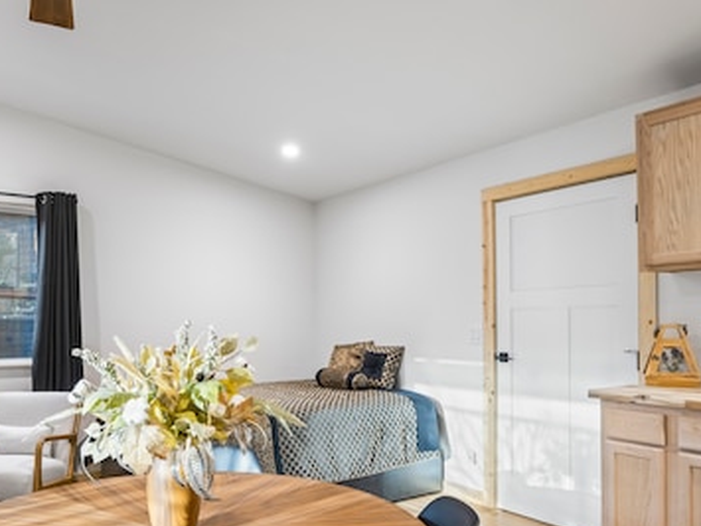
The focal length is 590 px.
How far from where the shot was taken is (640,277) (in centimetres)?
332

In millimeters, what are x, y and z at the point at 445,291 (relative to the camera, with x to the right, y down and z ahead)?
(684, 227, 4480)

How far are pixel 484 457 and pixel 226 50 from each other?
3.04m

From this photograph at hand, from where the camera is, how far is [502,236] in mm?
4111

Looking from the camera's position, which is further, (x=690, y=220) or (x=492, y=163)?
(x=492, y=163)

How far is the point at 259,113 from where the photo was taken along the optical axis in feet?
13.2

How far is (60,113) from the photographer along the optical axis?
4295 mm

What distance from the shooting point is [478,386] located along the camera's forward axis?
415cm

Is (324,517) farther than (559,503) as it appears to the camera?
No

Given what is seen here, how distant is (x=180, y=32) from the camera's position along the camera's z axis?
10.3 feet

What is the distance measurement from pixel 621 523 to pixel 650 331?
1.05 m

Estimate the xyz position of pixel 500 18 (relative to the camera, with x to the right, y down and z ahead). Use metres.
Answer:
(0.65, -1.08, 2.82)

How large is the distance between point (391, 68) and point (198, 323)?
2741 mm

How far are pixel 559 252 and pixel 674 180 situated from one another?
939 mm

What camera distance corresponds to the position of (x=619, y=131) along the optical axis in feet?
11.6

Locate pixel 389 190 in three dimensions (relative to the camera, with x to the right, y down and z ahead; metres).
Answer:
(0.30, -0.58, 5.03)

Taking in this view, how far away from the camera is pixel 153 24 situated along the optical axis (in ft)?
10.1

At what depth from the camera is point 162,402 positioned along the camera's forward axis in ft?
4.37

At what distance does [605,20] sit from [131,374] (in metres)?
2.51

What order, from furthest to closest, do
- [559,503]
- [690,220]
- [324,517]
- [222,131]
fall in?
[222,131], [559,503], [690,220], [324,517]

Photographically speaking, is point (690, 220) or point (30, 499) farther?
point (690, 220)

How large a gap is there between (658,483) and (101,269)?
3.90m

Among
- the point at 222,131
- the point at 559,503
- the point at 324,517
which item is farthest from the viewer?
the point at 222,131
